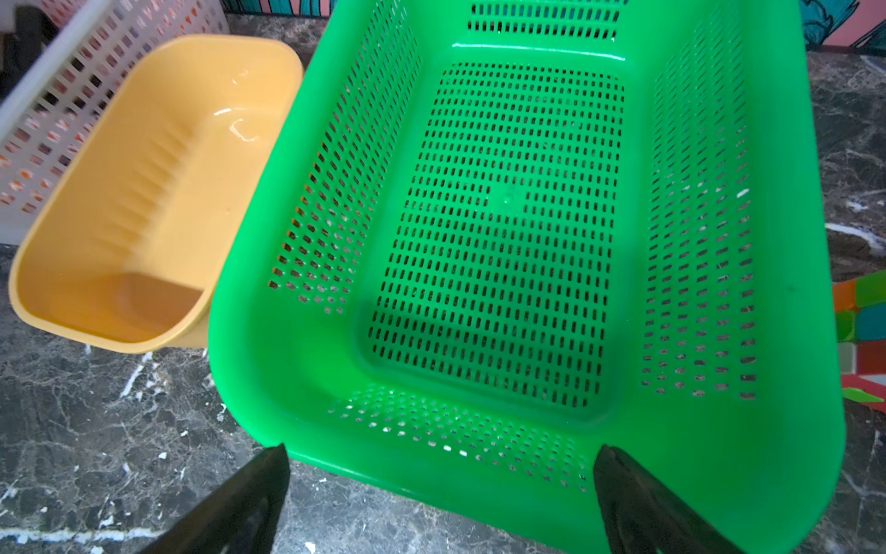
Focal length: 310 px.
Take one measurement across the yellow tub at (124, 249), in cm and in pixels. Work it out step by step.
True span: about 24.7 cm
Edge pixels: (94, 345), (207, 35)
Apparent span = sqrt((207 - 94)^2 + (345 - 35)^2) = 330 px
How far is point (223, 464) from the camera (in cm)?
22.7
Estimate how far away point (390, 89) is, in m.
0.253
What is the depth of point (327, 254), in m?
0.208
